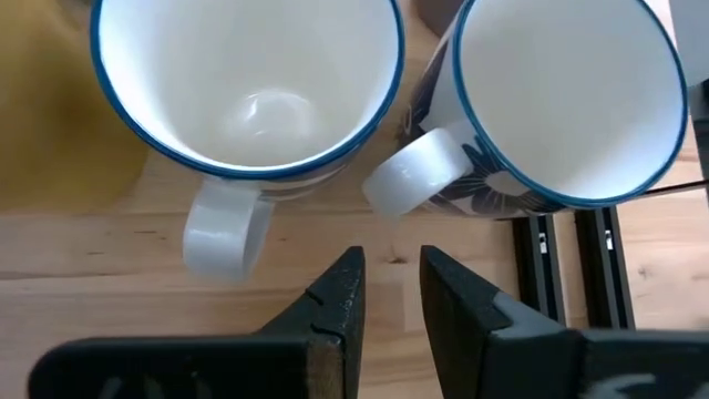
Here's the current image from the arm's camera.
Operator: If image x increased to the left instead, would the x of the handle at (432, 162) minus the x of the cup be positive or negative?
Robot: negative
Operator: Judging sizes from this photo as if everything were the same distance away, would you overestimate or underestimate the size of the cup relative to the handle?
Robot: underestimate
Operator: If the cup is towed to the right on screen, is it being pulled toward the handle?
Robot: yes
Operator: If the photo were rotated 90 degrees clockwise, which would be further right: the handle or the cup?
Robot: the cup
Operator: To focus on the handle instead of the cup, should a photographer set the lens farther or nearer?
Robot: nearer
